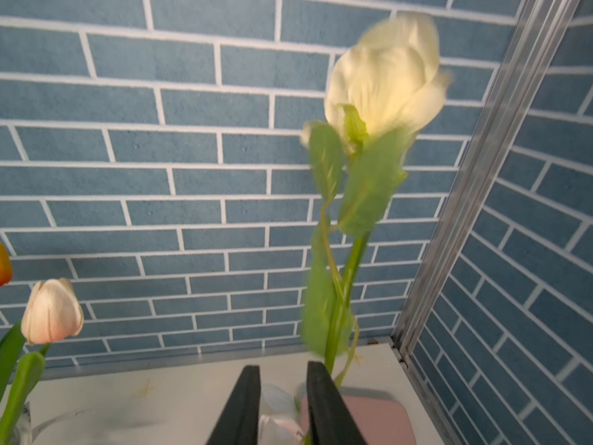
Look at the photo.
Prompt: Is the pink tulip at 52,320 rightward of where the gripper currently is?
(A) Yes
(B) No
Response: B

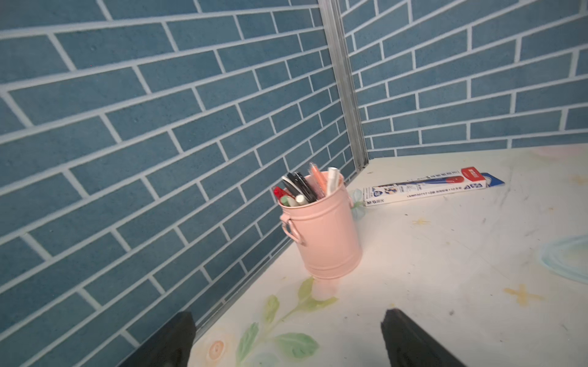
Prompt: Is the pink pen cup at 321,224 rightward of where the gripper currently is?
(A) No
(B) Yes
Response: B

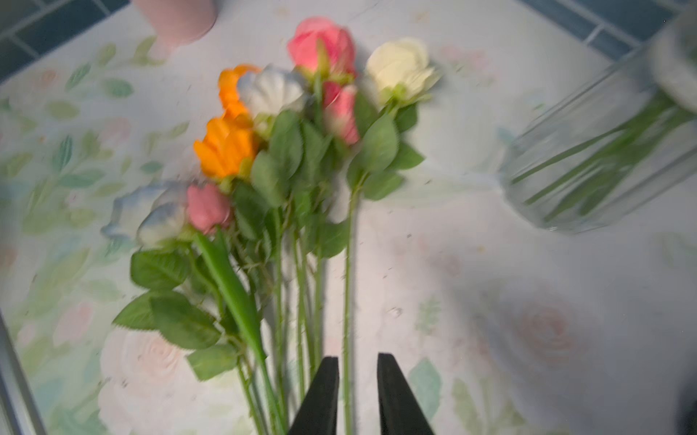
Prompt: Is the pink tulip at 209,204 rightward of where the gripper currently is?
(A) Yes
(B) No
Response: B

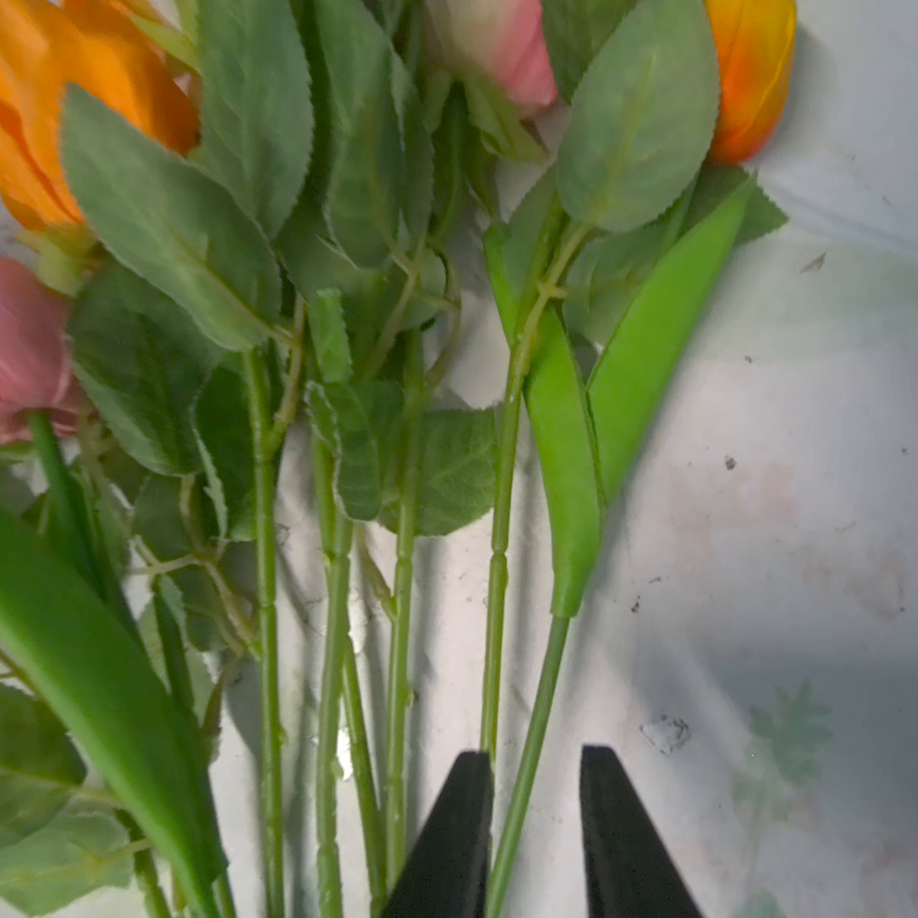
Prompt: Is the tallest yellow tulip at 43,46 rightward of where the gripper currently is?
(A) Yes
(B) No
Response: B

